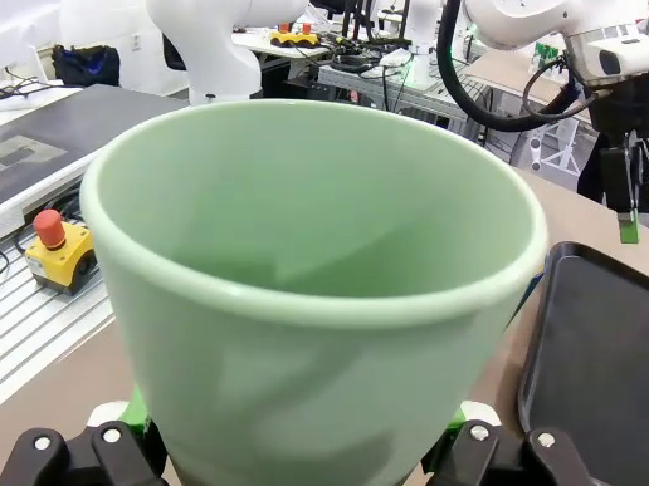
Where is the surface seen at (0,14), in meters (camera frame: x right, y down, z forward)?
(-0.715, -0.523, 0.738)

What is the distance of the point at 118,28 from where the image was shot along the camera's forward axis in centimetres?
239.8

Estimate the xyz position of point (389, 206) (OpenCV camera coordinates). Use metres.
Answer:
(0.017, -0.010, 0.120)

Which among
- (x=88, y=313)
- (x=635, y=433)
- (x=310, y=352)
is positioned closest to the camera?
(x=310, y=352)

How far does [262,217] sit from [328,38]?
1.977m

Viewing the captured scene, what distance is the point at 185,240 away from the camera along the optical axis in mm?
114

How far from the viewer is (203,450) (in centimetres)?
7.6

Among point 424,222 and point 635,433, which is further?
point 635,433

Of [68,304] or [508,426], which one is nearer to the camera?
[508,426]

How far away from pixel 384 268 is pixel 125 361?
10.40 inches

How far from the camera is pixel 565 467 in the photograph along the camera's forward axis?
0.079 m

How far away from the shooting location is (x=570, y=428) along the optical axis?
30.7 centimetres

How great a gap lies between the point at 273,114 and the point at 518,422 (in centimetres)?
30.8

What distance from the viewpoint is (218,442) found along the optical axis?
0.071 m

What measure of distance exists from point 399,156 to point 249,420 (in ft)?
0.250

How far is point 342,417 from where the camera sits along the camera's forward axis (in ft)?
0.205

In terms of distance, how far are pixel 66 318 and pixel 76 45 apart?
237.8 centimetres

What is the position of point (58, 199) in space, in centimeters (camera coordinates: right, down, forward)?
(-43.3, -7.4, 65.4)

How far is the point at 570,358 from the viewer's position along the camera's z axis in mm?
373

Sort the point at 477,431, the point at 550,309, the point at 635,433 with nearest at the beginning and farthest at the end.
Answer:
the point at 477,431 → the point at 635,433 → the point at 550,309

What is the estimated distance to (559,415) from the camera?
1.048 feet

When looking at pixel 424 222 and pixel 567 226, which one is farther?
pixel 567 226

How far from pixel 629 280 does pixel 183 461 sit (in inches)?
22.91
